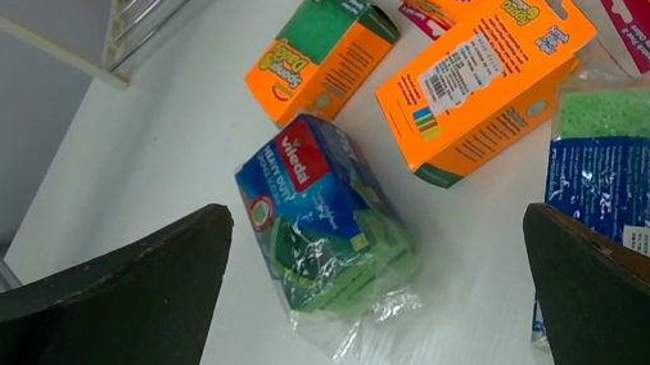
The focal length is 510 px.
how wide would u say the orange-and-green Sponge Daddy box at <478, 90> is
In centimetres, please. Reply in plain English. Around 8.1 cm across.
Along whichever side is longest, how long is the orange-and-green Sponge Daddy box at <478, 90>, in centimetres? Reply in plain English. Approximately 13.0 cm.
